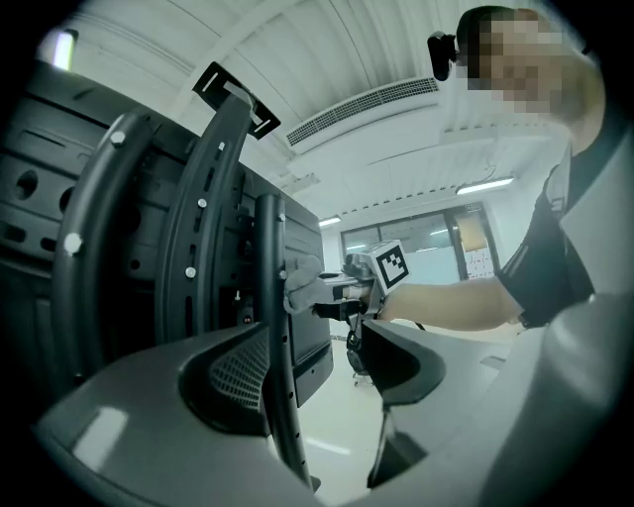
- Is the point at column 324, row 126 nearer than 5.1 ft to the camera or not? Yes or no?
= Yes.
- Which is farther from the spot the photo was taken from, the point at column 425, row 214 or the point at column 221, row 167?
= point at column 425, row 214
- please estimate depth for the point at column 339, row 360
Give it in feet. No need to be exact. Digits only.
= 7
